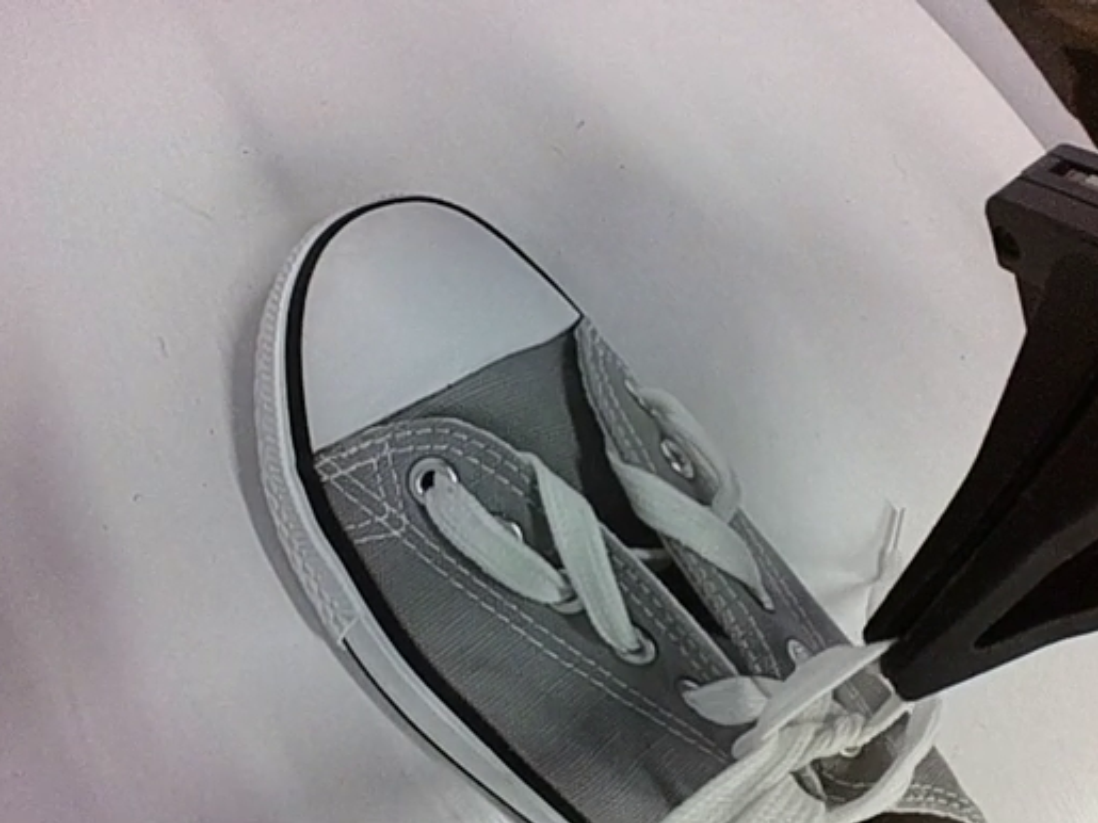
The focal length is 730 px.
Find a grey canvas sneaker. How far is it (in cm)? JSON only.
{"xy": [510, 523], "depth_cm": 13.3}
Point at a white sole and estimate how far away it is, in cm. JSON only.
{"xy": [331, 591], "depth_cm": 13.6}
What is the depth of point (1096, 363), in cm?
9.7
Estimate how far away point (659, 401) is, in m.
0.151
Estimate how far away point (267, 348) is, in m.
0.139
